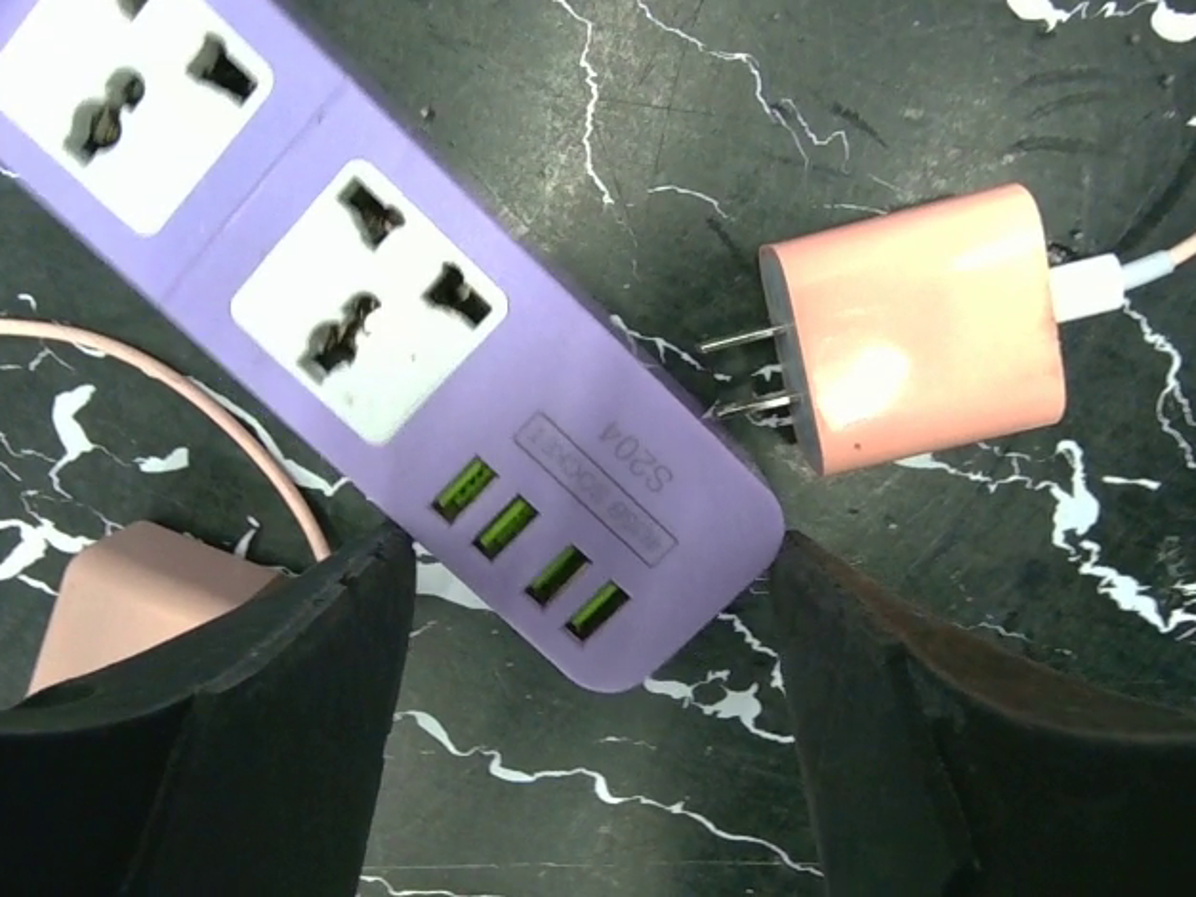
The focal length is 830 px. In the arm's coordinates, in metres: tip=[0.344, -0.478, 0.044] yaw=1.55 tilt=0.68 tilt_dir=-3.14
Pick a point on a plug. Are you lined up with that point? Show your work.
Plug: pixel (907, 294)
Where the gripper would land, going straight down: (589, 544)
Error right in the image ≈ 0.052 m
Error up in the image ≈ 0.045 m
Image right, in the arm's axes = (cos(yaw), sin(yaw)) = (cos(1.55), sin(1.55)) = (0.021, 1.000)
Image up, in the arm's axes = (-sin(yaw), cos(yaw)) = (-1.000, 0.021)
Move = error right × image right + error up × image up = 0.052 × (0.021, 1.000) + 0.045 × (-1.000, 0.021) = (-0.044, 0.053) m
New position = tip + move = (0.344, -0.478) + (-0.044, 0.053) = (0.300, -0.425) m
Length of the move = √((-0.044)² + 0.053²) = 0.069 m
Lined up (within 0.02 m)? 0.069 ≥ 0.02, so no
